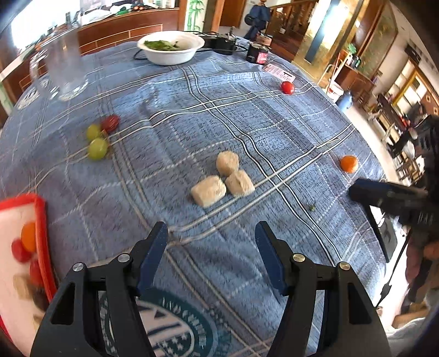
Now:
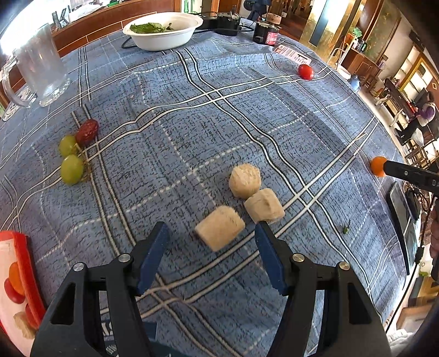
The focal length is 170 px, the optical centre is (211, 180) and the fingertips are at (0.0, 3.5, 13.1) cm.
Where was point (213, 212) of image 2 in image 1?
[204, 179]
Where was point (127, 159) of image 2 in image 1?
[143, 145]
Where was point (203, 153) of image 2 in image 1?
[198, 144]
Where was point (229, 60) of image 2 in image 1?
[223, 77]
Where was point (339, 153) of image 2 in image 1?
[307, 151]
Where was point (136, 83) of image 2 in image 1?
[150, 91]
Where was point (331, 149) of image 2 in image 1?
[301, 147]
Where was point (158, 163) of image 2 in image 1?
[166, 149]
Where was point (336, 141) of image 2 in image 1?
[305, 142]
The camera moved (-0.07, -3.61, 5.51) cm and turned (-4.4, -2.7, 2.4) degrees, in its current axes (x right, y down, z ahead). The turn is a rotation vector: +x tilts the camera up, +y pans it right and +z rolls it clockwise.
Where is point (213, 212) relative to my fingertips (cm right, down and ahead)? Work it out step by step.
Same point in image 1: (204, 179)
Lens distortion: small
Without the rotation = (204, 179) rotated by (4.4, 2.7, -2.4) degrees = (212, 166)
Parallax in y = 166 - 212 = -46 px
Pixels from centre = 166 - 180 = -14 px
Depth = (focal length * move down - pixels from centre * move ahead) / parallax = (170 * (-3.61) - (-14) * 5.51) / (-46) = (-613.7 - (-77.14)) / (-46) = -536.56 / (-46) = 11.7 cm
Right of the camera = (x - centre x) * depth / focal length = (213 - 211) * 11.7 / 170 = 0.1 cm
Down from the camera = (y - centre y) * depth / focal length = (212 - 180) * 11.7 / 170 = 2.2 cm
Offset = (right, down, depth) - fingertips = (0.1, 2.2, 11.7) - (0.0, 3.5, 13.1) = (0.1, -1.3, -1.4) cm
Between the fingers? maybe
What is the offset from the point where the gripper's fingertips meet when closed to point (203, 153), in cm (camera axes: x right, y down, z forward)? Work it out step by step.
Same point in image 1: (198, 144)
Lens distortion: small
Without the rotation = (198, 144) rotated by (4.4, 2.7, -2.4) degrees = (204, 131)
Parallax in y = 131 - 153 = -22 px
Pixels from centre = 131 - 180 = -49 px
Depth = (focal length * move down - pixels from centre * move ahead) / parallax = (170 * (-3.61) - (-49) * 5.51) / (-22) = (-613.7 - (-269.99)) / (-22) = -343.71 / (-22) = 15.6 cm
Right of the camera = (x - centre x) * depth / focal length = (203 - 211) * 15.6 / 170 = -0.7 cm
Down from the camera = (y - centre y) * depth / focal length = (153 - 180) * 15.6 / 170 = -2.5 cm
Offset = (right, down, depth) - fingertips = (-0.7, -2.5, 15.6) - (0.0, 3.5, 13.1) = (-0.7, -6.0, 2.5) cm
Between the fingers? no
